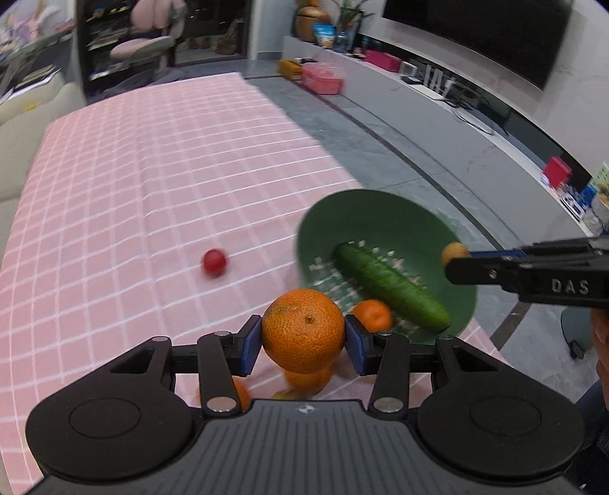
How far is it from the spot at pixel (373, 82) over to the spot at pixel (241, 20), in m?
1.961 metres
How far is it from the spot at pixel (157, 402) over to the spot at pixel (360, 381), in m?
0.242 metres
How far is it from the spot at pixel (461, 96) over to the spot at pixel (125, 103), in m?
1.665 metres
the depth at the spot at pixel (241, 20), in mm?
The depth is 2278 millimetres.
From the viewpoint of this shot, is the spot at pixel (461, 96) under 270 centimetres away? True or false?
true
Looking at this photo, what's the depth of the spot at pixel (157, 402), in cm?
Close to 5.6 centimetres.
